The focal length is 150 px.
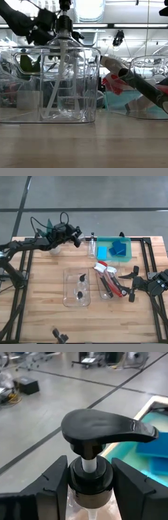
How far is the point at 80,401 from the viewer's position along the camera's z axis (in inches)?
97.41

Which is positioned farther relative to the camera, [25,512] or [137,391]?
[137,391]

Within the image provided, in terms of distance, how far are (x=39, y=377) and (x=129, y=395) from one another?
2.257m

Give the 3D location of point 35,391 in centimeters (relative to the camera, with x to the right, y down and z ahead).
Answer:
(-93.0, -83.9, 283.9)

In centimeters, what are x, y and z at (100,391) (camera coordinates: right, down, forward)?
(28.9, -81.8, 276.2)

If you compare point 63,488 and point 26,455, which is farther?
point 26,455

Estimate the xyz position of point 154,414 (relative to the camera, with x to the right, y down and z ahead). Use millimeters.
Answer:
(243, -75, 533)

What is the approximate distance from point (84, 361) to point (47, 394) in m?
1.757

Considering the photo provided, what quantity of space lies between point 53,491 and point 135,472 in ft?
0.148

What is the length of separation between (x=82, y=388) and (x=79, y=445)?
2968 millimetres

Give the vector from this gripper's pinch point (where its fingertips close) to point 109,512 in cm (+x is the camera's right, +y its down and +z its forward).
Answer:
(4.4, 12.6, 17.8)

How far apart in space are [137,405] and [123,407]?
0.667 feet

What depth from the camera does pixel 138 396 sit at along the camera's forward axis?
97.95 inches

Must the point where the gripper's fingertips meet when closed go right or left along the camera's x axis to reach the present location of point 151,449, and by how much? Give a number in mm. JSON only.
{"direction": "right", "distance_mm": 155}

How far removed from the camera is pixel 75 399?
8.357ft

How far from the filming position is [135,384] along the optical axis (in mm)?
2876

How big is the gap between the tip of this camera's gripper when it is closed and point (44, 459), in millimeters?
1474

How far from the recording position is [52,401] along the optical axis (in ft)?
8.359

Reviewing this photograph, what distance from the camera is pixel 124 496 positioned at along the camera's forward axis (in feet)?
0.263

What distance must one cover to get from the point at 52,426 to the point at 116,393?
51.82 inches

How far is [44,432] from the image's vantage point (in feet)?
6.136

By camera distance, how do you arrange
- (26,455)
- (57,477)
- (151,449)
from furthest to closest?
(26,455)
(151,449)
(57,477)

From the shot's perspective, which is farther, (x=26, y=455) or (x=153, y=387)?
(x=153, y=387)

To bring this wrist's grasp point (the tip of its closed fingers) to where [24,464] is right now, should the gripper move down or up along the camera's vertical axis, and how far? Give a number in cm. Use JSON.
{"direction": "down", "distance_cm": 26.6}

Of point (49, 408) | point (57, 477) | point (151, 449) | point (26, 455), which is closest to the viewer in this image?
point (57, 477)

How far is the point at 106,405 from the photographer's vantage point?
90.63 inches

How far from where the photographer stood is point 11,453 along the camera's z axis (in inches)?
62.98
